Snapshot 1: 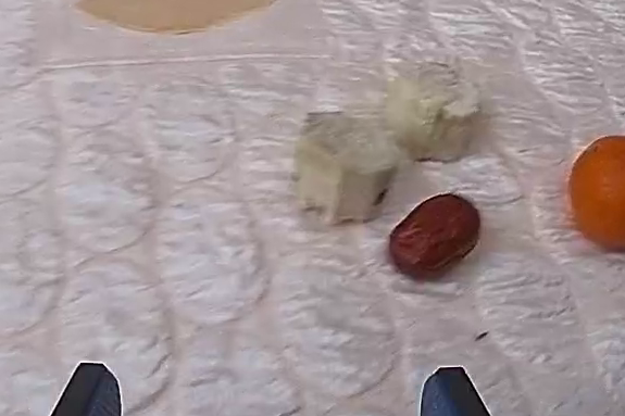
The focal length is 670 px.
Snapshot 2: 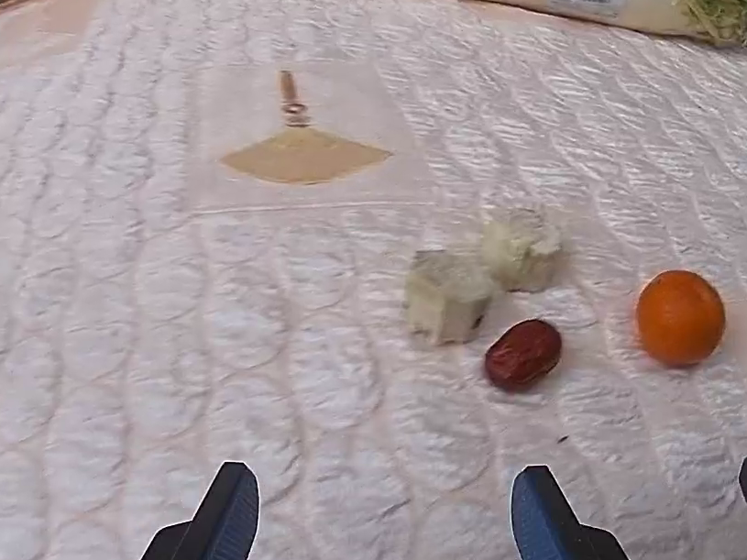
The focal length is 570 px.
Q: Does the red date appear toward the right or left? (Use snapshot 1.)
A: Right.
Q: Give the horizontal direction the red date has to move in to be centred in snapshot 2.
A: Left.
